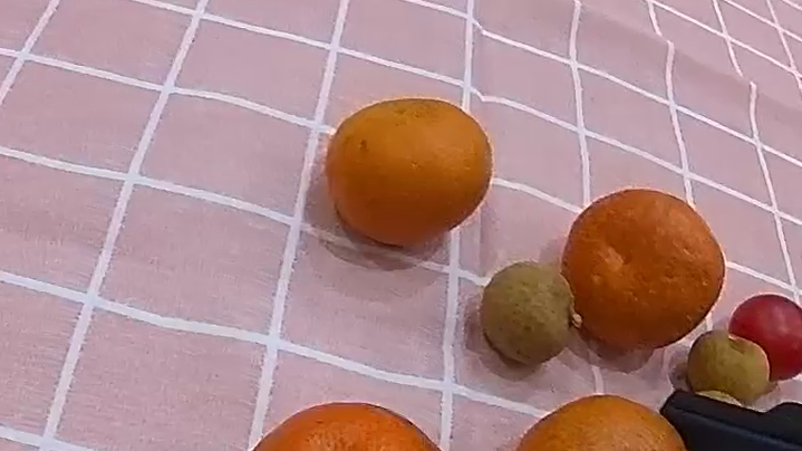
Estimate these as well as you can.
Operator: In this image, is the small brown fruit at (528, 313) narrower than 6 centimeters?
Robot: Yes
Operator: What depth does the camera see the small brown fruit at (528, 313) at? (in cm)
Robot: Roughly 21.1 centimeters
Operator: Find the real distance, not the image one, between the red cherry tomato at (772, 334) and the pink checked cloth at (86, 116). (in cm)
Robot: Roughly 21.8 centimeters
